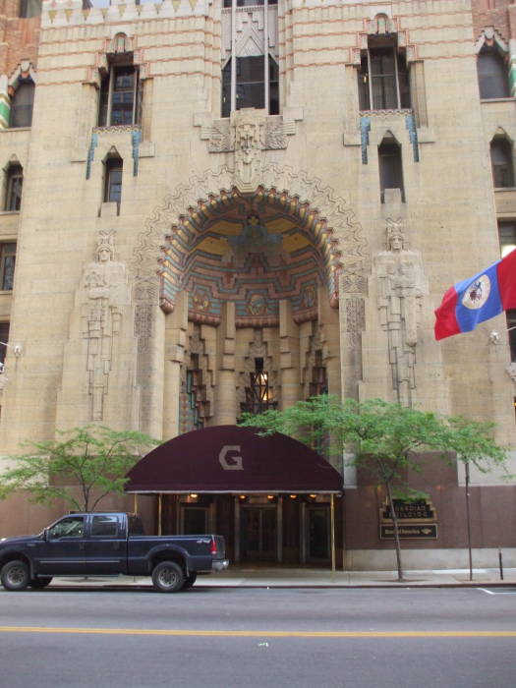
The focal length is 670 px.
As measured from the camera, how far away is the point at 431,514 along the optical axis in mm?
23531

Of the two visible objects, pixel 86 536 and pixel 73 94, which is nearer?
pixel 86 536

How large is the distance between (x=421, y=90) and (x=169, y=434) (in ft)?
58.9

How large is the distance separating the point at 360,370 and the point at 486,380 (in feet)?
15.1

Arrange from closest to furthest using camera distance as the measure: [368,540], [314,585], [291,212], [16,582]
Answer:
[16,582] < [314,585] < [368,540] < [291,212]

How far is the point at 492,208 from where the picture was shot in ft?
86.7

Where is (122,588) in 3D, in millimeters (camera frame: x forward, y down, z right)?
(17234, 6303, -3500)

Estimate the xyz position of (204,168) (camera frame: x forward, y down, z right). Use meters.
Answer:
(28.12, -7.39, -2.24)

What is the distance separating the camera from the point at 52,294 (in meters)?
27.5

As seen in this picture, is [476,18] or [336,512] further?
[476,18]

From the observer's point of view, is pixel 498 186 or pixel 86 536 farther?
pixel 498 186

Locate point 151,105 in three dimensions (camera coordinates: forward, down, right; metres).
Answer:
(29.45, -10.51, -4.68)

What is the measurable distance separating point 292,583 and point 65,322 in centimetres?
1413

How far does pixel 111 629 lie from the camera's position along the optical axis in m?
9.62

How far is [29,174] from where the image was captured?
2931cm

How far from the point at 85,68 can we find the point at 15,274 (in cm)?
1009

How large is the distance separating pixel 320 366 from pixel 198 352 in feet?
18.1

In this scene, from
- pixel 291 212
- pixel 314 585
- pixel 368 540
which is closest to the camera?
pixel 314 585

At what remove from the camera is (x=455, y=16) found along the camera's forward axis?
28.8 metres

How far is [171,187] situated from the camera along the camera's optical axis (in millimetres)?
28047

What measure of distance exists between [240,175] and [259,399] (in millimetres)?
10241

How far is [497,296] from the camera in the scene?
2011 centimetres

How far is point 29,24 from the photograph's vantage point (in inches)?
1244
